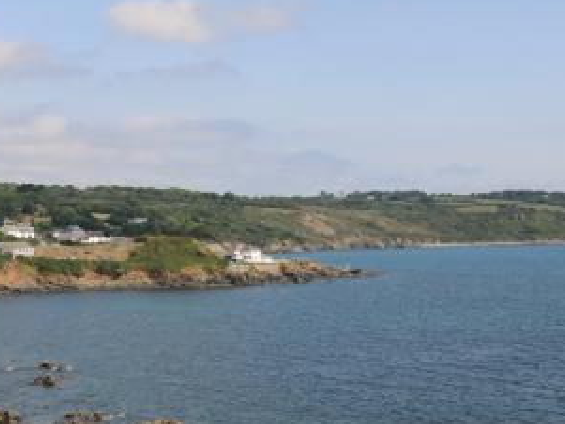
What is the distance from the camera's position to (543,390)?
199 feet

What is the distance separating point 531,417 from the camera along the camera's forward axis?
52.9 m

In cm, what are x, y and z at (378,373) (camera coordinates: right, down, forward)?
(761, 1240, 6894)

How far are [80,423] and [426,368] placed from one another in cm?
2859

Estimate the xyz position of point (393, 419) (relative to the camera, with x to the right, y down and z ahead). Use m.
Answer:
(6.75, 12.21, 53.19)

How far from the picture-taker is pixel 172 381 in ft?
228

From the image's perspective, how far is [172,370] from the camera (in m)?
74.5

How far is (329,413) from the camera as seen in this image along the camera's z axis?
55533mm

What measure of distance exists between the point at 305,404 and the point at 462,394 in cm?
1079

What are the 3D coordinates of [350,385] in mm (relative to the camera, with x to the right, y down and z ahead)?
(5074, 12430, 64812)

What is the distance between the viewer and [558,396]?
2305 inches

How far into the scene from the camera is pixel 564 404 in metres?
56.2

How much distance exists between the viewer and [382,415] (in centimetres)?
5433

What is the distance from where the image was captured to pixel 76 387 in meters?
68.6
